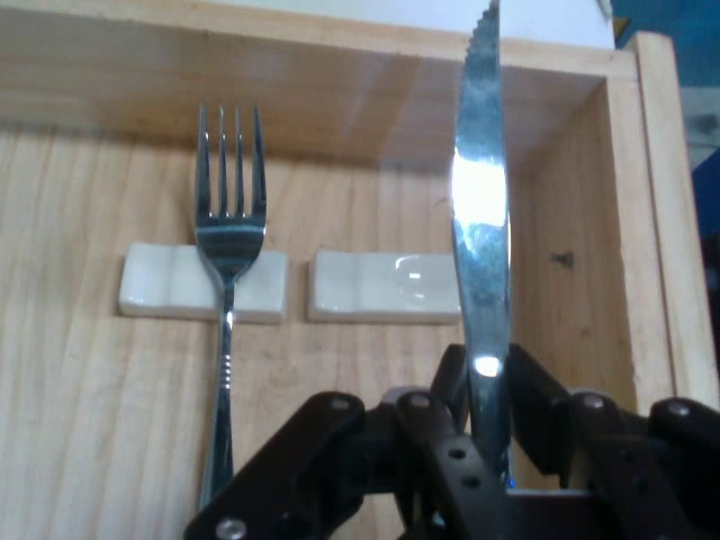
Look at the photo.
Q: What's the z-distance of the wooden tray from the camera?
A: Roughly 12.0 in.
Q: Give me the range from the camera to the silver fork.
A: Somewhere near 12.4 in.
